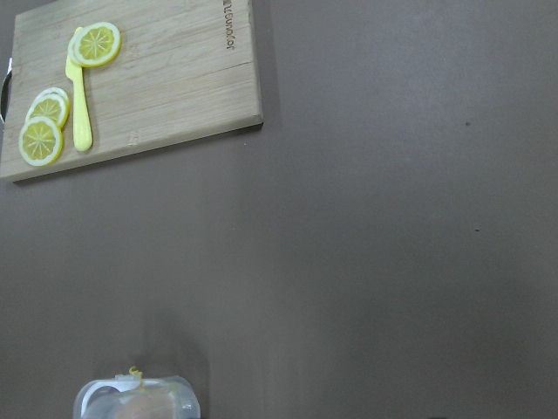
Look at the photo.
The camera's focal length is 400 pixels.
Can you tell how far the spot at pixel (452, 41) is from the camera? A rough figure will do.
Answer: 0.38 m
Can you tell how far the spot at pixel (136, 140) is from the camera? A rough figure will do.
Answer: 0.44 m
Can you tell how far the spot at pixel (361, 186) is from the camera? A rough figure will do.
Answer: 0.37 m
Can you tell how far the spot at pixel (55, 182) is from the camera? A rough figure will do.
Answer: 0.47 m
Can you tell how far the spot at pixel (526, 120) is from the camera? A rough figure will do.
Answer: 0.35 m
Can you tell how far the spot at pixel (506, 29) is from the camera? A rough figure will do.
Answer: 0.37 m
